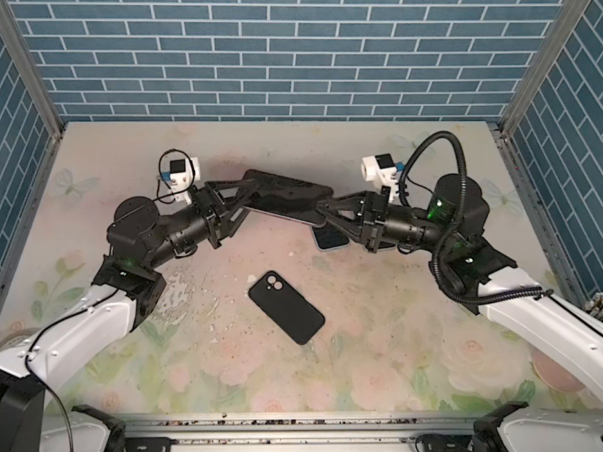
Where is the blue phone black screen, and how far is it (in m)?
(325, 240), 1.004 m
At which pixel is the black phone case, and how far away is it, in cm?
(290, 310), 92.7 cm
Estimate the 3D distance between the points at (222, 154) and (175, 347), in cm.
48.1
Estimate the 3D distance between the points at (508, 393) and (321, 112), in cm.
73.7
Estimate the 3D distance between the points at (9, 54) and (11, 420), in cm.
88.0
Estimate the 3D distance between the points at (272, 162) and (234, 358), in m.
0.483
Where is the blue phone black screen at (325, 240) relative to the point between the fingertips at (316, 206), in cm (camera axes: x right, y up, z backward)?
4.9, -9.5, -28.4
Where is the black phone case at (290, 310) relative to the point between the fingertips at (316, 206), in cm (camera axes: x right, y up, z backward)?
-2.8, -21.9, -20.8
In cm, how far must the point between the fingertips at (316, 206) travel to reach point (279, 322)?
30.7
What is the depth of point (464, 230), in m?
0.603
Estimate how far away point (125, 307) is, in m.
0.590
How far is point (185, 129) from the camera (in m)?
1.236
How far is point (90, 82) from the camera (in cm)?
116.4
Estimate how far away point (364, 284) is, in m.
0.959
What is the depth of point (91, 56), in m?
1.115
